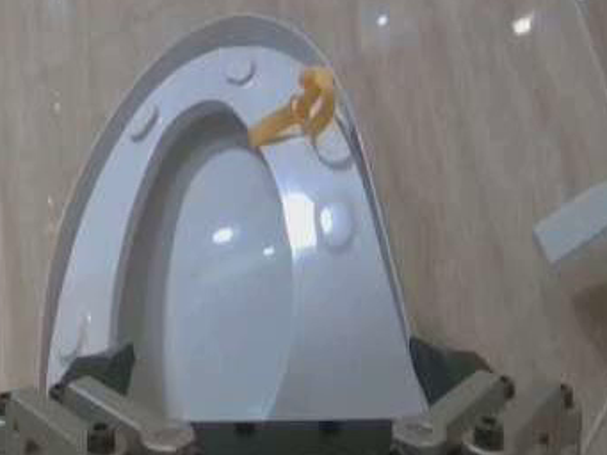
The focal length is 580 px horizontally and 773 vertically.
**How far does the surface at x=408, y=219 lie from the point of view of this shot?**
80 cm.

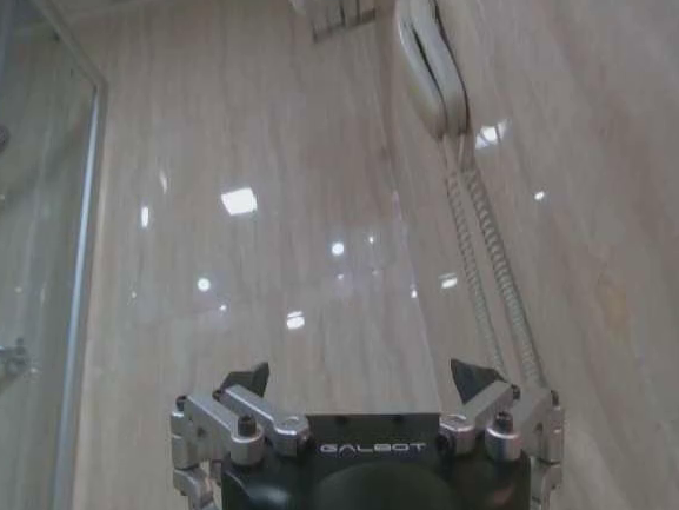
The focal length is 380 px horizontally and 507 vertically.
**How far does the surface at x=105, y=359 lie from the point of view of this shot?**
91 cm.

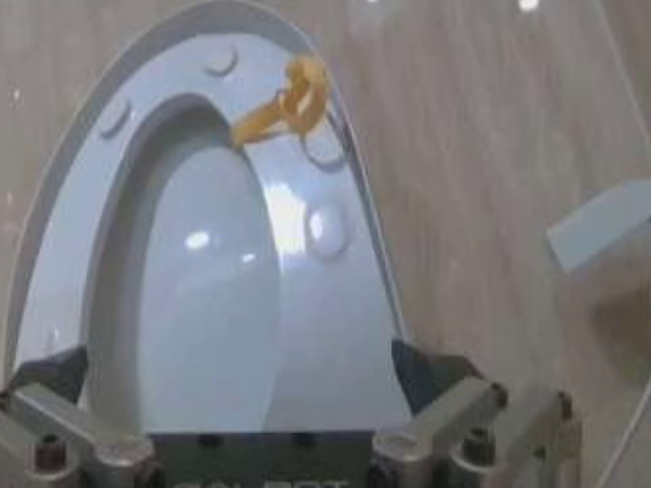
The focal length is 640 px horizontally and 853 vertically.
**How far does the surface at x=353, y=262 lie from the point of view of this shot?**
50 cm.

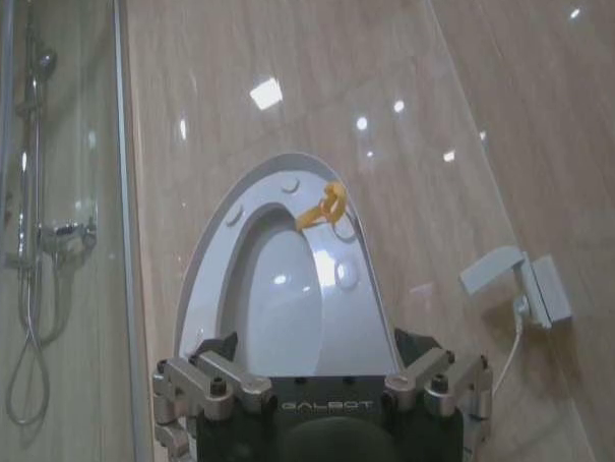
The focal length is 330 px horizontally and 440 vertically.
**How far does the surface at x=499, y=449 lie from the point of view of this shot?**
60 cm.

